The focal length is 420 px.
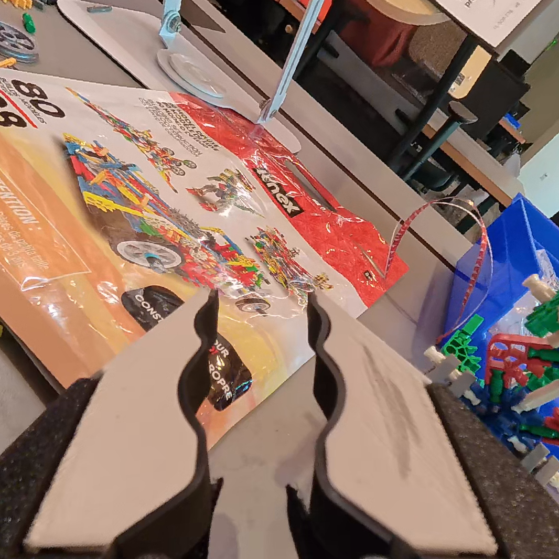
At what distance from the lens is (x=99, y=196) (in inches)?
9.22

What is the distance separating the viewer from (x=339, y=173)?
1.767 feet

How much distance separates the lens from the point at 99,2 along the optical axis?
0.47m

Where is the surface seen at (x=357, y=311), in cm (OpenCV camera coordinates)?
(6.0, 2.9, 33.0)

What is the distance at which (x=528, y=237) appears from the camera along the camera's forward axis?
0.36m

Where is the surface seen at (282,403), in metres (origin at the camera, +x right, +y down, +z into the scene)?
(0.001, 0.069, 0.218)

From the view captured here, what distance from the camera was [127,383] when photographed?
0.09 meters

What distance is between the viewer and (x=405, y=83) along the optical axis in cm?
190.9

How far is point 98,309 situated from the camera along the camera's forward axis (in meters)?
0.17

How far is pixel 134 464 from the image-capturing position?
69mm

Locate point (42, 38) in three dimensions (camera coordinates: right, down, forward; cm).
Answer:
(-18.1, -17.8, 34.9)

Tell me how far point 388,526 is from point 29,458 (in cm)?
6.3

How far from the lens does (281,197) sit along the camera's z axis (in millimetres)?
379
